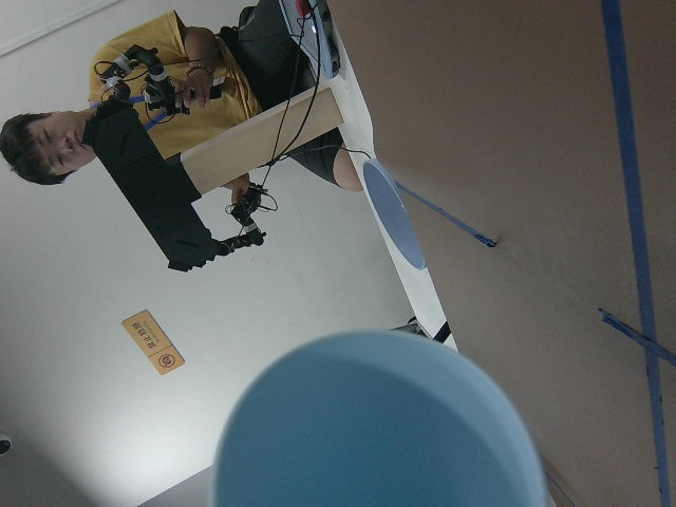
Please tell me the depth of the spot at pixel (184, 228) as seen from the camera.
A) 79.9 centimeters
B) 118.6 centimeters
B

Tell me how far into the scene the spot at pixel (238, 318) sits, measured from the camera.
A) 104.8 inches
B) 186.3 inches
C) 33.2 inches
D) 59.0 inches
A

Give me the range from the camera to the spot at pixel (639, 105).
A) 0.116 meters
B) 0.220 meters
B

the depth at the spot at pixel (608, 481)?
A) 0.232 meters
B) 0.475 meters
B

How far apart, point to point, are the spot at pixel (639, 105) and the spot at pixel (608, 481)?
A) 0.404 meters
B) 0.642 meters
A

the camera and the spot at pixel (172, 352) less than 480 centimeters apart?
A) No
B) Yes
B

